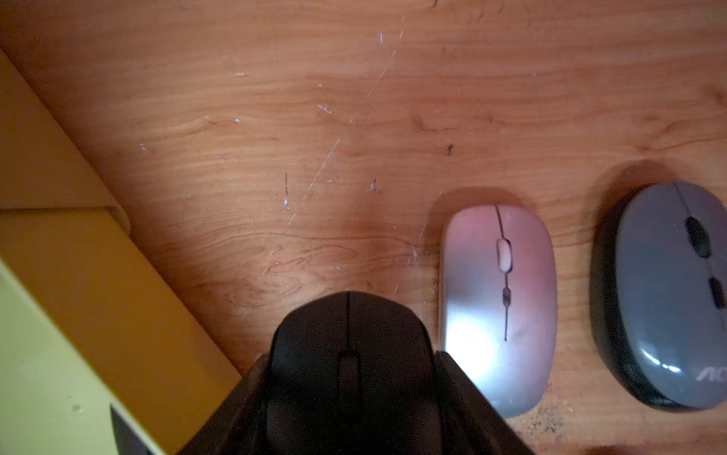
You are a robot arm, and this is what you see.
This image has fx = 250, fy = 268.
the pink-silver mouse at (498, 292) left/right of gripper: Right
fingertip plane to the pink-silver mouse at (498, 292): 3.5 centimetres
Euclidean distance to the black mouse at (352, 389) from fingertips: 3.1 centimetres
